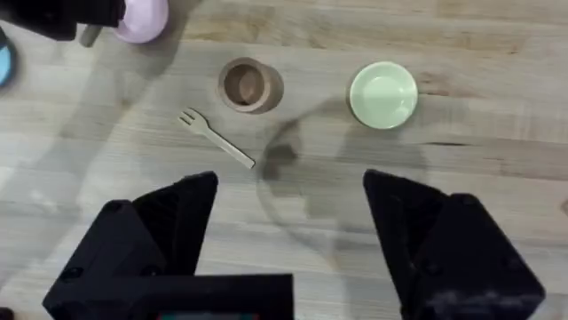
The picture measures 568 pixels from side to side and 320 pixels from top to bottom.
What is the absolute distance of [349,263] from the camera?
1.378 feet

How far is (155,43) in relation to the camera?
0.409m

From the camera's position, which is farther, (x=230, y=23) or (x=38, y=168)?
(x=38, y=168)

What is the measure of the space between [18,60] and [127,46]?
147mm

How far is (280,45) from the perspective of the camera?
40.1 centimetres

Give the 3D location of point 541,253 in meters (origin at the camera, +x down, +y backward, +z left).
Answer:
(0.123, -0.405, -0.317)

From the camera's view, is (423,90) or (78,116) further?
(78,116)

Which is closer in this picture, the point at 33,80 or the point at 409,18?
the point at 409,18

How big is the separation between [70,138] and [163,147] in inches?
4.94

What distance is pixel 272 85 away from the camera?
1.172ft

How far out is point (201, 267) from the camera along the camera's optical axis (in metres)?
0.431

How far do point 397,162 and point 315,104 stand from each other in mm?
125

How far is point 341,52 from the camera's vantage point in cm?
39.8

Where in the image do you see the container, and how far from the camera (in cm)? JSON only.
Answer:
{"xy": [248, 84], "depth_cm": 39.5}

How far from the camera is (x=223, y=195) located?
0.420 metres

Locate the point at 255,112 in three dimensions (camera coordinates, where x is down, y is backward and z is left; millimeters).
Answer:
(-51, -387, 39)

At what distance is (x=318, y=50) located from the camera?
39.9 centimetres

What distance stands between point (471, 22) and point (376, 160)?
0.198 m
